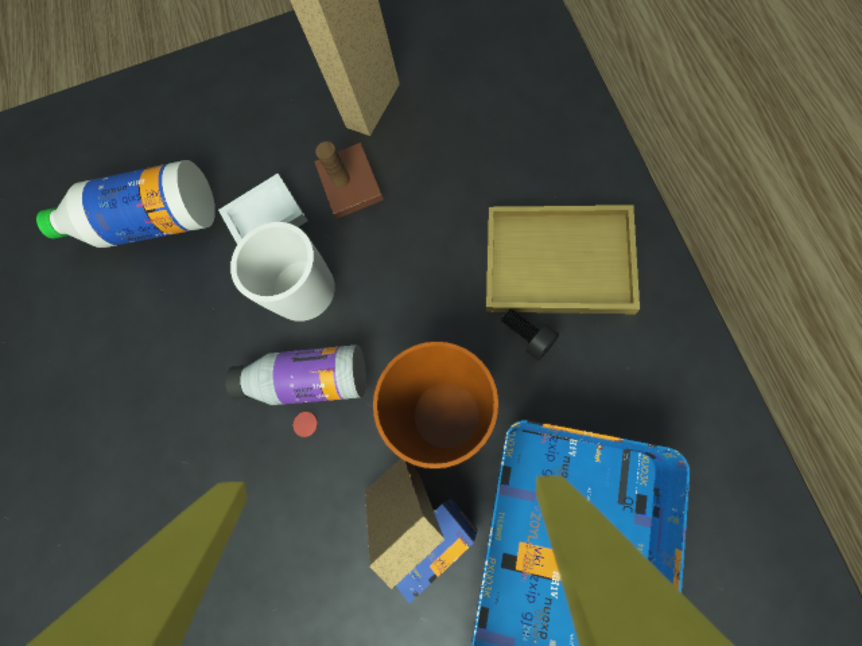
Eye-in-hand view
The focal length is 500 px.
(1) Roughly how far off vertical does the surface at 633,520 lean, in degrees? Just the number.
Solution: 90
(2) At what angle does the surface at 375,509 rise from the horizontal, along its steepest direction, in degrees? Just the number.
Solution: 66
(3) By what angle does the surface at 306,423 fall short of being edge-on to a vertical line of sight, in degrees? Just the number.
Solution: 90
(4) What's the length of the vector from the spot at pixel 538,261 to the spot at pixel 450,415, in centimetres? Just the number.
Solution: 16.7
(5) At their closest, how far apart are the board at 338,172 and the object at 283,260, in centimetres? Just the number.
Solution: 4.9
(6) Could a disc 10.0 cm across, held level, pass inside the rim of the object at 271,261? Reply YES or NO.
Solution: NO
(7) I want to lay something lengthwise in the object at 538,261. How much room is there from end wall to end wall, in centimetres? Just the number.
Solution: 12.5
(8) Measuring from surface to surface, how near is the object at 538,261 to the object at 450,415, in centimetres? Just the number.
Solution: 6.9
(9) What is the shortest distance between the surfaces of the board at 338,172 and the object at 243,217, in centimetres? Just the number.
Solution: 2.9
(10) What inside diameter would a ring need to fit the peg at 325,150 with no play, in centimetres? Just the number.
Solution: 1.9
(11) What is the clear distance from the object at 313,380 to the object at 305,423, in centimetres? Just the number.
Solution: 1.3
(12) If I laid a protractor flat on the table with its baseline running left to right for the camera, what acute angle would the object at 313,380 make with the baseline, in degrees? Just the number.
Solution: 4
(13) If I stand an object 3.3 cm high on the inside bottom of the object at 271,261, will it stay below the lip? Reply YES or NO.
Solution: YES
